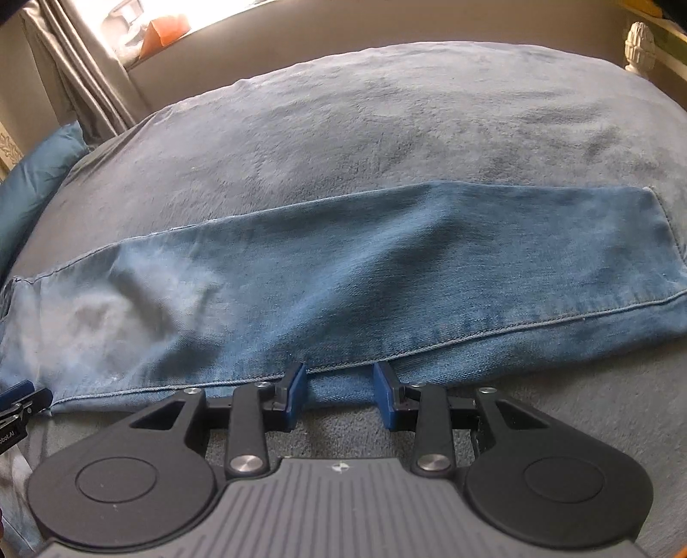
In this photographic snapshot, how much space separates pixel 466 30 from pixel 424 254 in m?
1.191

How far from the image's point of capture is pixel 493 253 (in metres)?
0.169

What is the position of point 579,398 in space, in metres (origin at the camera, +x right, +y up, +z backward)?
(0.111, -0.050, -0.115)

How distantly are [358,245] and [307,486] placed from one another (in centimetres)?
13.7

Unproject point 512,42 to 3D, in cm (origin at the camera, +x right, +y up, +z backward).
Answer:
(62.6, 92.7, -78.6)

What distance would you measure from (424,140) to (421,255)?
13.5 centimetres

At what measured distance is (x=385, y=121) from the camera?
10.97 inches

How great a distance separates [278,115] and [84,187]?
0.446m

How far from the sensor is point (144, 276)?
215 mm

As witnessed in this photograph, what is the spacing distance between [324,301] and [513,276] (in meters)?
0.103

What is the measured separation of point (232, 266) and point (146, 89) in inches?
58.96

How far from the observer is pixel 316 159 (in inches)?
10.35

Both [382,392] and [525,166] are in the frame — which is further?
[525,166]

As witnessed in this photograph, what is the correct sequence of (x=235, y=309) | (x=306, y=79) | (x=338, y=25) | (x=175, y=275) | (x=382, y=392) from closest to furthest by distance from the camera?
1. (x=382, y=392)
2. (x=235, y=309)
3. (x=175, y=275)
4. (x=306, y=79)
5. (x=338, y=25)

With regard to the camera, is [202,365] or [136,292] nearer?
[202,365]

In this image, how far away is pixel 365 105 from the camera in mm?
310

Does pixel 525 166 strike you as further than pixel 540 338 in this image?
Yes

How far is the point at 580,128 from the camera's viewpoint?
22.2cm

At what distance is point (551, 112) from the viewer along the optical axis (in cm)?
24.4

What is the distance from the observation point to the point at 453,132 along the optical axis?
0.246 m

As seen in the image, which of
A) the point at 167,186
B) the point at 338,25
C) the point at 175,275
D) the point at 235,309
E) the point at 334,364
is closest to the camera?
the point at 334,364

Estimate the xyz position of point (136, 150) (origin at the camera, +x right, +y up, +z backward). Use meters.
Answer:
(-0.380, 0.260, -0.453)

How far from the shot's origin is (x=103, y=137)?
913 millimetres
